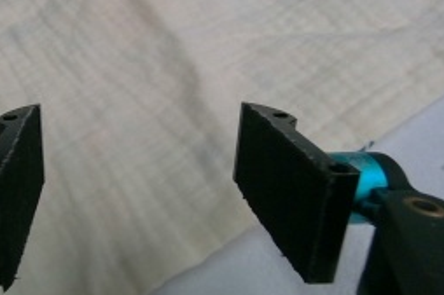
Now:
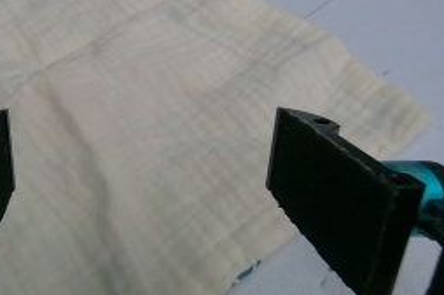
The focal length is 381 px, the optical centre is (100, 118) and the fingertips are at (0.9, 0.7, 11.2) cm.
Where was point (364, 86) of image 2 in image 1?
out of view
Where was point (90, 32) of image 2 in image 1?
out of view
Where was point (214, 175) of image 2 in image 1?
[311, 63]
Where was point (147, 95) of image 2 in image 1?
out of view
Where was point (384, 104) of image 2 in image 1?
out of view
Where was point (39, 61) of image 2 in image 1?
out of view
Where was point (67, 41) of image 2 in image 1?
out of view
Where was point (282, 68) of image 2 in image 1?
out of view
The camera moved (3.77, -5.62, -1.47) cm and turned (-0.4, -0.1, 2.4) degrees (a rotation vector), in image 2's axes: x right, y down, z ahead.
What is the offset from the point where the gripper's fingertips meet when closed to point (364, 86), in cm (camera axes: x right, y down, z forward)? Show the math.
In image 1: out of view, so can't triangulate
Depth ≈ 19.5 cm
Right of the camera = (x - centre x) × depth / focal length = (364 - 100) × 19.5 / 381 = 13.5 cm
Down from the camera = (y - centre y) × depth / focal length = (86 - 118) × 19.5 / 381 = -1.6 cm
From the fingertips = (right, down, depth) - fingertips = (13.5, -1.6, 19.5) - (0.9, 0.7, 11.2) = (12.6, -2.3, 8.3) cm
Would the fingertips close on that exact spot? no
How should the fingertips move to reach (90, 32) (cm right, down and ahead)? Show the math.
In image 1: out of view, so can't triangulate
Depth ≈ 24.8 cm
Right of the camera = (x - centre x) × depth / focal length = (90 - 100) × 24.8 / 381 = -0.7 cm
Down from the camera = (y - centre y) × depth / focal length = (32 - 118) × 24.8 / 381 = -5.6 cm
From the fingertips = (right, down, depth) - fingertips = (-0.7, -5.6, 24.8) - (0.9, 0.7, 11.2) = (-1.6, -6.3, 13.6) cm
Would the fingertips close on that exact spot? no
